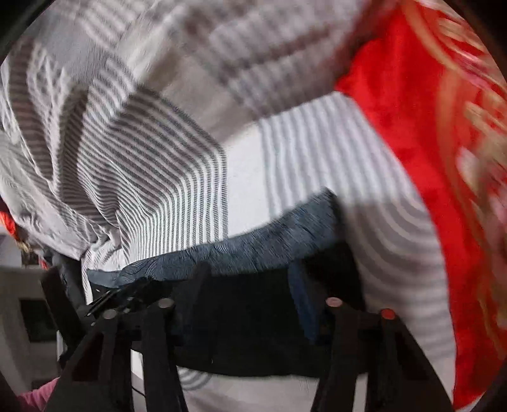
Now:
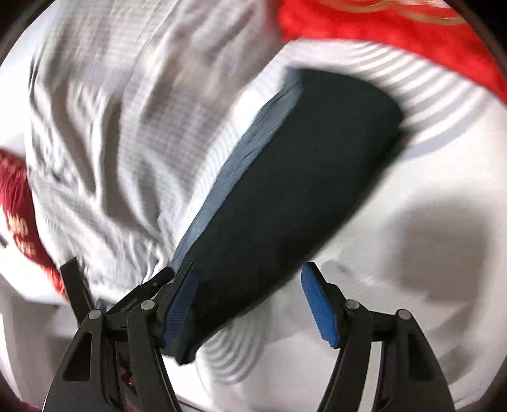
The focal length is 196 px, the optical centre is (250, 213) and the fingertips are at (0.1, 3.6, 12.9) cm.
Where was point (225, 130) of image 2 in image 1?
[212, 160]
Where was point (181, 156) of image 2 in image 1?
[152, 172]
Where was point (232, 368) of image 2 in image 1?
[186, 379]
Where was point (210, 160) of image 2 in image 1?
[184, 184]
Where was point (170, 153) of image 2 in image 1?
[141, 167]
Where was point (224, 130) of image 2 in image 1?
[211, 160]
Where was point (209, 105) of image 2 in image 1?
[202, 130]
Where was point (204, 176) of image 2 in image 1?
[174, 197]
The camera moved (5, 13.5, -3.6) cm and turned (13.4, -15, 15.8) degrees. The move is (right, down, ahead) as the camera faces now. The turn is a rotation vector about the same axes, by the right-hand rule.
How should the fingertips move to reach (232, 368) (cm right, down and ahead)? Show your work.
In image 1: (186, 379)
Lens distortion: too large to triangulate
Estimated depth ≈ 19.9 cm
Right of the camera ≈ -2.5 cm
Down from the camera ≈ 20.7 cm
From the fingertips = (right, down, depth) − fingertips = (-2.5, 20.7, 19.9) − (0.1, 3.6, 12.9) = (-2.6, 17.1, 7.0) cm
If I closed now, would that point be between the fingertips? no
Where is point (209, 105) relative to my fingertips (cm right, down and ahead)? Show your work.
In image 1: (202, 130)
Lens distortion: too large to triangulate
Estimated depth ≈ 27.1 cm
Right of the camera ≈ -6.5 cm
Down from the camera ≈ -16.9 cm
From the fingertips = (right, down, depth) − fingertips = (-6.5, -16.9, 27.1) − (0.1, 3.6, 12.9) = (-6.6, -20.5, 14.2) cm
If I closed now, would that point be between the fingertips? no
